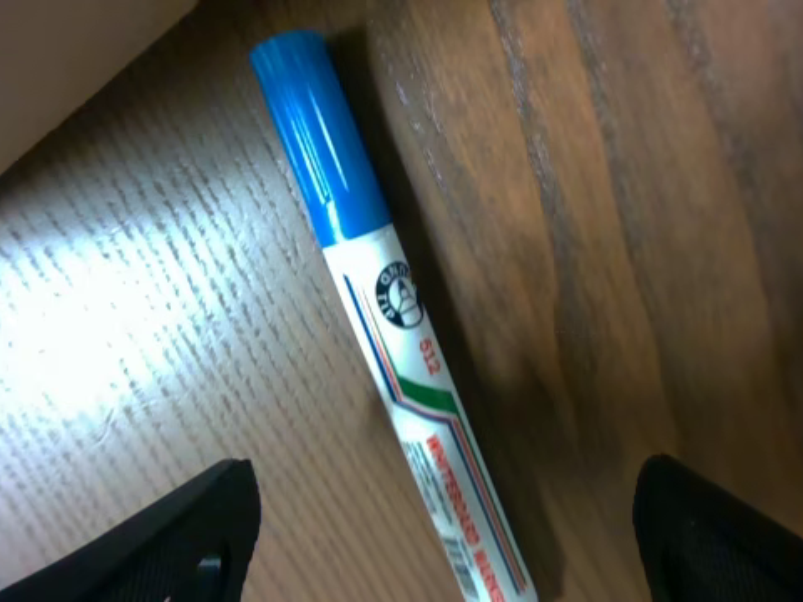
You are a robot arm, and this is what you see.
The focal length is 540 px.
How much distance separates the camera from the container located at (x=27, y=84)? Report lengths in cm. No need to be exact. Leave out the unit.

9

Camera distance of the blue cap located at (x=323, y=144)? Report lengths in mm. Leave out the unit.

100

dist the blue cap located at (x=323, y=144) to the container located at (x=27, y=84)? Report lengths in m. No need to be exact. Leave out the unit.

0.05

